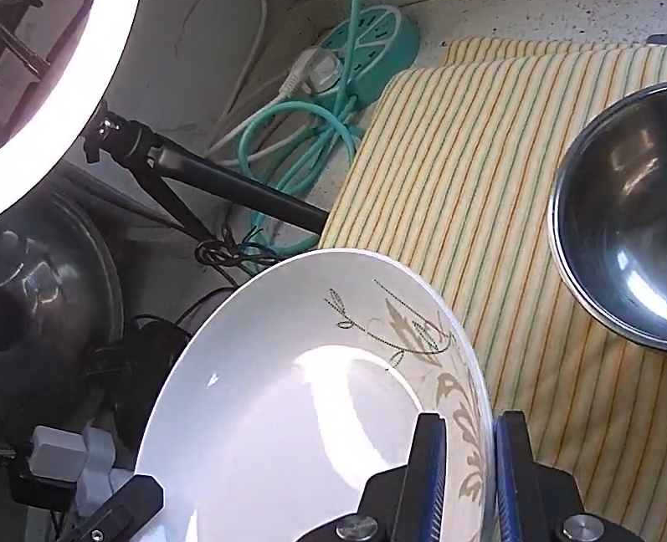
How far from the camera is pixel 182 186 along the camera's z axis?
19.36 inches

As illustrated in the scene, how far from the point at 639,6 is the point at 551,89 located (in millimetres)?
126

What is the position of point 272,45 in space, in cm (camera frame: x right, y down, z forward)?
(-7.9, -24.7, 53.8)

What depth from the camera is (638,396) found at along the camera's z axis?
0.178m

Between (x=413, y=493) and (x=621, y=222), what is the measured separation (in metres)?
0.152

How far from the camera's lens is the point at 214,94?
0.508 m

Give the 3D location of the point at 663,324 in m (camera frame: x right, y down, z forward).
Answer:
(0.120, 0.019, 0.162)

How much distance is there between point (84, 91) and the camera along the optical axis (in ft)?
0.899

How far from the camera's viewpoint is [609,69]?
252 millimetres

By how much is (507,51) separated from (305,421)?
305mm

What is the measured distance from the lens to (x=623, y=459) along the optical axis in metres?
0.174

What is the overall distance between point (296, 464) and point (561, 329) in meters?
0.128

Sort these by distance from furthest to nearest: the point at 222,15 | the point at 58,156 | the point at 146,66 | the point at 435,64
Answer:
the point at 222,15 → the point at 146,66 → the point at 435,64 → the point at 58,156

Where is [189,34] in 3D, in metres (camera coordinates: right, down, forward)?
(-0.158, -0.235, 0.476)

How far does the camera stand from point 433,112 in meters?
0.330

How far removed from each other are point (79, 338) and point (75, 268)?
0.256ft

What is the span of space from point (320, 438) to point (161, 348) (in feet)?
1.124

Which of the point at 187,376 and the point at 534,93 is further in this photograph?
the point at 534,93

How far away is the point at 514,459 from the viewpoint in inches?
3.73

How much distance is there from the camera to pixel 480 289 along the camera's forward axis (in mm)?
251

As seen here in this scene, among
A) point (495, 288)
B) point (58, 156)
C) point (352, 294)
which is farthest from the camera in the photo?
point (58, 156)

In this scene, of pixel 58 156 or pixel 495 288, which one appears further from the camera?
pixel 58 156

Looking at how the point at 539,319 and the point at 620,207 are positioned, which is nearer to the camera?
the point at 620,207
